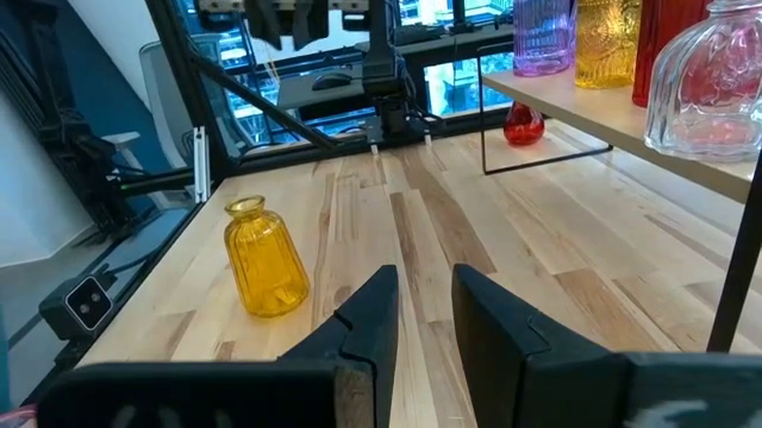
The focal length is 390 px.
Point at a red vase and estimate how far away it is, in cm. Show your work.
Pixel: (522, 128)
Endpoints: (506, 119), (540, 136)
Size in pixels = sqrt((540 - 506)**2 + (136 - 119)**2) = 38 px
True size ~ 6.5 cm
Distance = focal length * true size / size in pixels = 390 * 6.5 / 38 = 66.7 cm
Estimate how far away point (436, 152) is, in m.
0.712
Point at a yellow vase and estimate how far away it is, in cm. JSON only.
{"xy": [617, 36], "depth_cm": 33.4}
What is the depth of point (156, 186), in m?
0.786
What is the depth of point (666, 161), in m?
0.214
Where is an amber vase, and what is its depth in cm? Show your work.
Pixel: (268, 269)
Endpoints: (244, 199), (282, 313)
Size in pixels = sqrt((282 - 244)**2 + (313 - 199)**2) = 120 px
True size ~ 11.4 cm
Distance = focal length * true size / size in pixels = 390 * 11.4 / 120 = 37.0 cm
